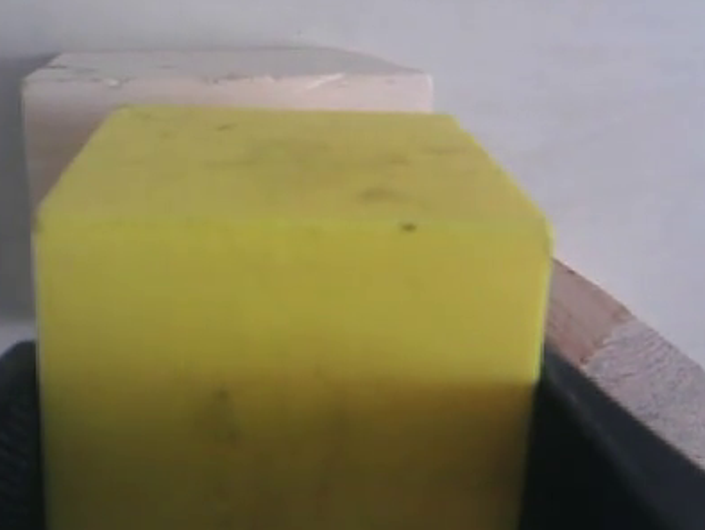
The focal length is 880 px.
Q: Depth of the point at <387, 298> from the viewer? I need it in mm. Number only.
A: 102
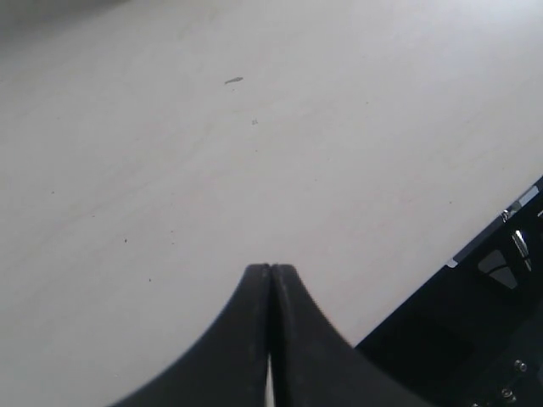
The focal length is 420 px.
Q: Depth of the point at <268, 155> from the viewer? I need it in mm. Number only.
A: 296
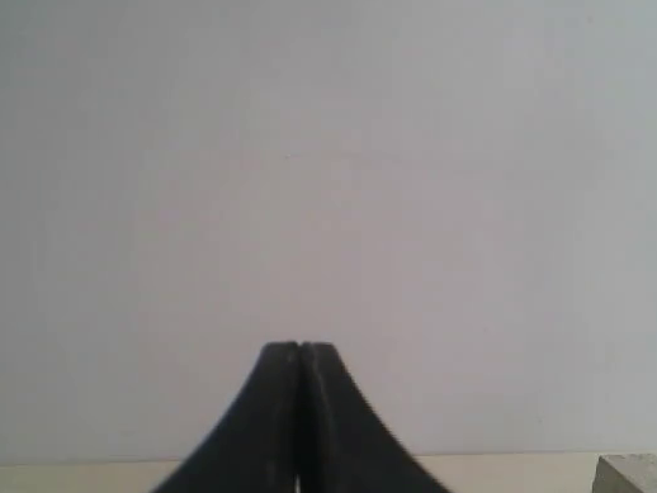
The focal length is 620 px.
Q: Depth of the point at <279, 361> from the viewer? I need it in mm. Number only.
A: 106
